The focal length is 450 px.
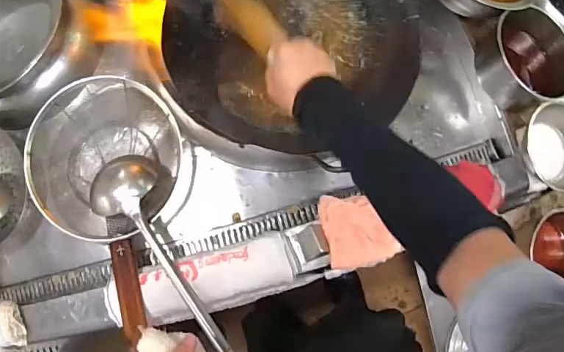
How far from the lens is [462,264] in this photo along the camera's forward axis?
387 millimetres

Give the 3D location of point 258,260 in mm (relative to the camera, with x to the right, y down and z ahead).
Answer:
(-36, 135, 711)

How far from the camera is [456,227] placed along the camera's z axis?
44.2 cm

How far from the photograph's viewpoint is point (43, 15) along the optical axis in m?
0.814

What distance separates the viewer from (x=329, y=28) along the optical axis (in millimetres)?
801

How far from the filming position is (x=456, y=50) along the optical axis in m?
0.881

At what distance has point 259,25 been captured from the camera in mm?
704

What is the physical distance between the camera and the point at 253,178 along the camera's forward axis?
84.7 centimetres

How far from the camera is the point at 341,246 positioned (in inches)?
29.43

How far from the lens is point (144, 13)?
0.714 m
